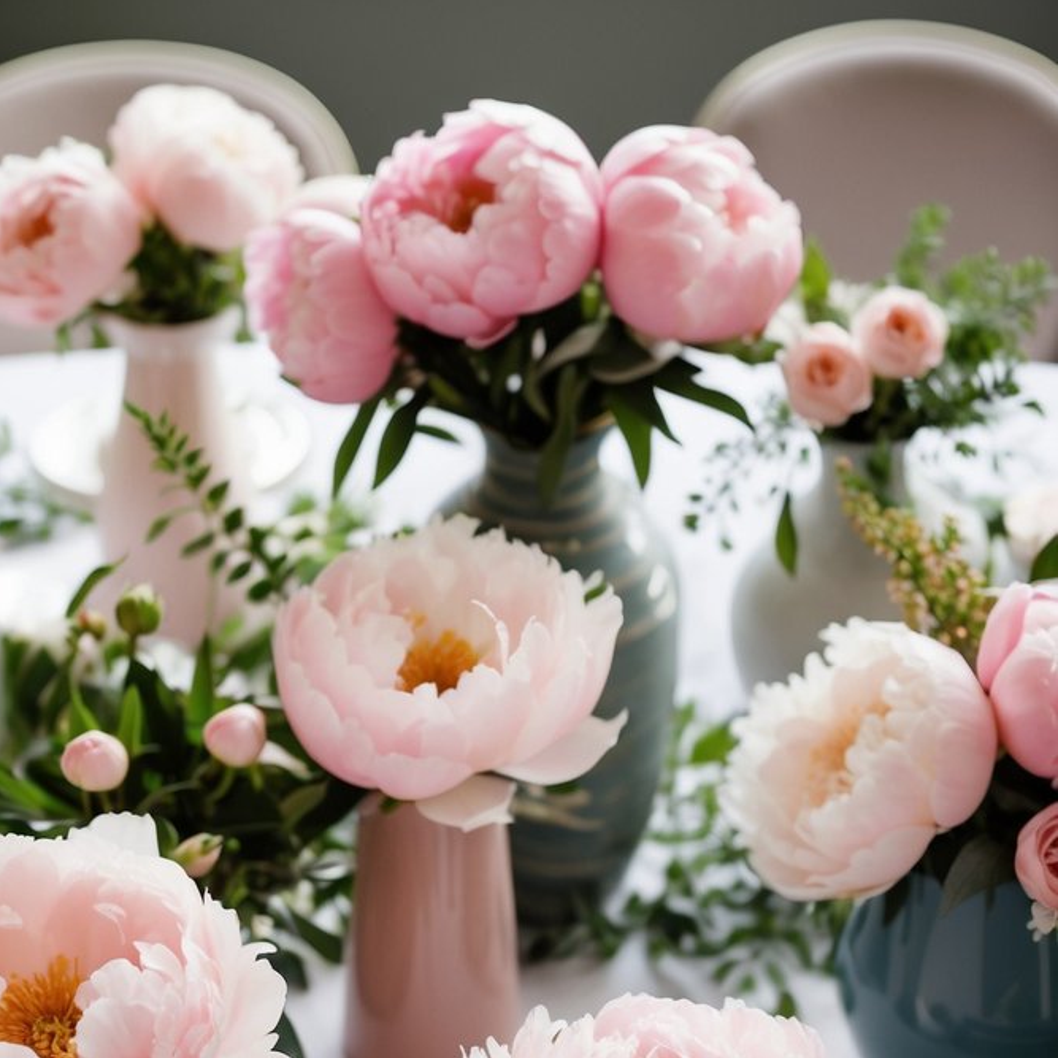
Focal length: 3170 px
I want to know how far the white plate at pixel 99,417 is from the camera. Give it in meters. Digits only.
1.854
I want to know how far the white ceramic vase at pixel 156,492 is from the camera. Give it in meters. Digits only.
1.676
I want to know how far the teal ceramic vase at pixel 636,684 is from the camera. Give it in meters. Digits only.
1.487
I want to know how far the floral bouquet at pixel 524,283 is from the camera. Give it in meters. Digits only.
1.379
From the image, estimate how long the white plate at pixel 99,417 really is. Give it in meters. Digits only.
0.163
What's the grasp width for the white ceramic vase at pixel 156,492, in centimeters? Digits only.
7.8
